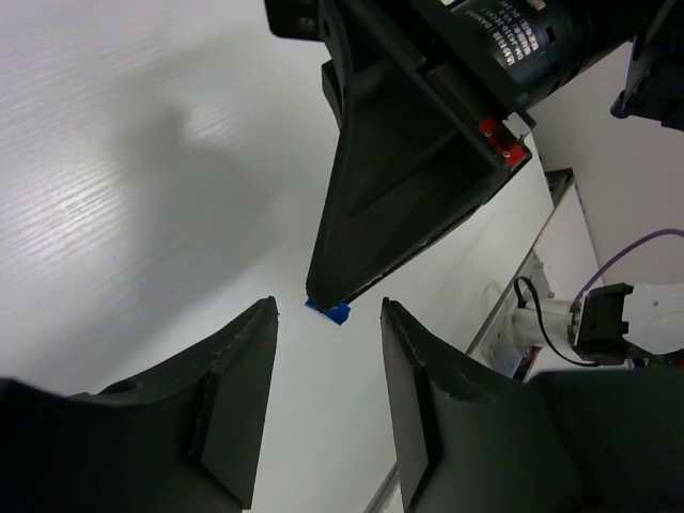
how much behind the spot at (46, 384) is the spot at (282, 323)
In centimetres, please.
Answer: Approx. 10.4 cm.
The spot at (208, 310) is how far from the camera? In centimetres, please.
Answer: Approx. 29.7 cm.
distance camera the spot at (564, 159)
In centimetres, please.
Answer: Approx. 72.2 cm.
From where this photo was taken, how far away is the spot at (425, 20)? In centimetres, please.
Answer: Approx. 15.3 cm.
Tell me the distance from the viewpoint to the spot at (319, 361). In centimetres, please.
Answer: Approx. 36.0 cm.
